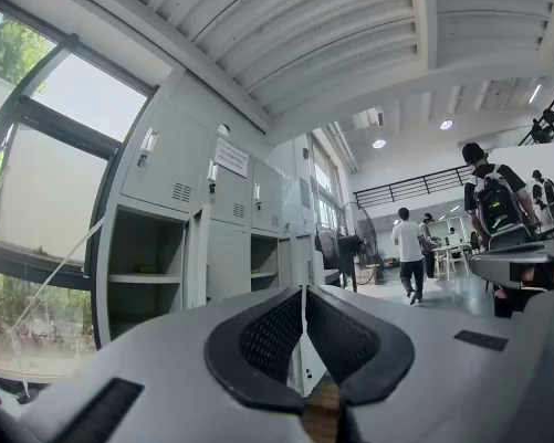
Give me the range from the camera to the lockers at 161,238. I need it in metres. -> 0.804 metres
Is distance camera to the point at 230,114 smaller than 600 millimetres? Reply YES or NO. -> NO
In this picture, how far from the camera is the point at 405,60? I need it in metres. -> 0.850 metres
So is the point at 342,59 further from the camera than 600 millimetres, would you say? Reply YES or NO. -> YES
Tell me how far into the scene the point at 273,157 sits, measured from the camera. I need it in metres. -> 1.965 metres
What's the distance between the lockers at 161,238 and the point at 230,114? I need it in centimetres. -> 129.9 centimetres
